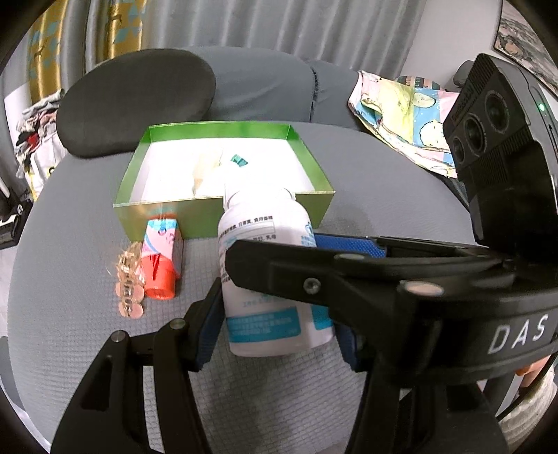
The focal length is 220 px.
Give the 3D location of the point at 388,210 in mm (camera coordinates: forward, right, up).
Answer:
(386, 214, 36)

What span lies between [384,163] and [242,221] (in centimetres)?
58.1

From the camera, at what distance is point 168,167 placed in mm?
325

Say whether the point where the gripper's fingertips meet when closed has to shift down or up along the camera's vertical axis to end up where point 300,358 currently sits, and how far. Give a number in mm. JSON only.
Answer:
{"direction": "down", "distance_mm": 93}

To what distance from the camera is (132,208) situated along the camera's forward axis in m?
0.185

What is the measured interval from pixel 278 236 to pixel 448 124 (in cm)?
12.6

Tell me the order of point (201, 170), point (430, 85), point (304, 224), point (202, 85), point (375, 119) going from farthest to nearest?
point (430, 85) → point (375, 119) → point (202, 85) → point (201, 170) → point (304, 224)

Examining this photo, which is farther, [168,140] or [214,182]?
[168,140]

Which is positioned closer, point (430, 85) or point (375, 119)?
point (375, 119)

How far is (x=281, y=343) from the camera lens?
0.245 ft

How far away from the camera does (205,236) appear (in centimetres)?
25.6

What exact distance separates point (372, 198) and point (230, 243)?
1.223 ft

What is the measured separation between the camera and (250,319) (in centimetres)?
7.9

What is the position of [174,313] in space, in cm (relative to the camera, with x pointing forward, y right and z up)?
(18.8, -10.8, -8.6)

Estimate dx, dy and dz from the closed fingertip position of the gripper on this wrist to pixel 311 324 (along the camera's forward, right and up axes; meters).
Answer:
(-0.052, 0.013, -0.003)

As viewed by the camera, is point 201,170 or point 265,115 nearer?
point 201,170

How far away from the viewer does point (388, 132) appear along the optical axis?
2.190 feet

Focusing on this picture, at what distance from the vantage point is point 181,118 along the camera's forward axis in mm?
334

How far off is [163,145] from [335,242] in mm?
350

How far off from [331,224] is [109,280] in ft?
1.031

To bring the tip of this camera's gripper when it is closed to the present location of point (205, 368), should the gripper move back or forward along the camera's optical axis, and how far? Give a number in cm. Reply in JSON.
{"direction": "forward", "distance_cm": 2.9}

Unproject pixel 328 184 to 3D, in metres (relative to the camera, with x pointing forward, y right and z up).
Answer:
(0.266, 0.062, 0.058)

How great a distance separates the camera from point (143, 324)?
0.169 meters

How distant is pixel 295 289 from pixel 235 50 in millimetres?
695

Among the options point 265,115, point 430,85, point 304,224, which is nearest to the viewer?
point 304,224

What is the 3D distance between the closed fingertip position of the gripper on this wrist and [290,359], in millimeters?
107

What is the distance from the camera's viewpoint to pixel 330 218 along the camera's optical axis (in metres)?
0.328
